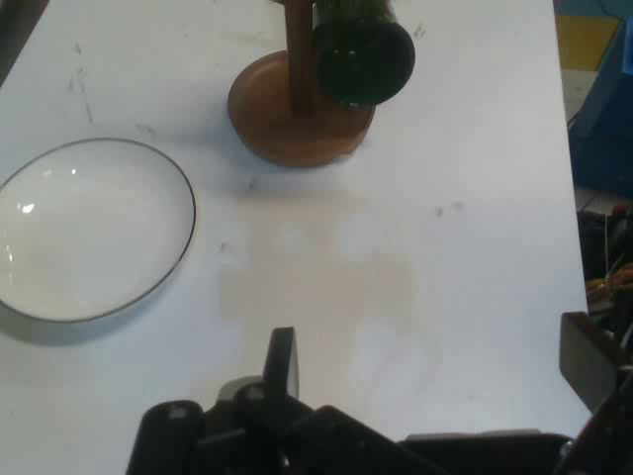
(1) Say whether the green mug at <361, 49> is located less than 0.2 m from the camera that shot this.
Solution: No
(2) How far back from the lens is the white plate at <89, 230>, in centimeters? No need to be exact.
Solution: Roughly 54 cm from the viewpoint.
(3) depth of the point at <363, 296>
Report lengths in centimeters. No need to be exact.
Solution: I'd estimate 51 cm.
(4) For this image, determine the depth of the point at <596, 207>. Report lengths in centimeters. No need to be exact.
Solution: It's roughly 119 cm from the lens.
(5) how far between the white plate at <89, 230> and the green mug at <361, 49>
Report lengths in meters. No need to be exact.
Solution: About 0.28 m, straight-line.
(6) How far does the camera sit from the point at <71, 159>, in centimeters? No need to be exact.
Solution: 56 cm or so.
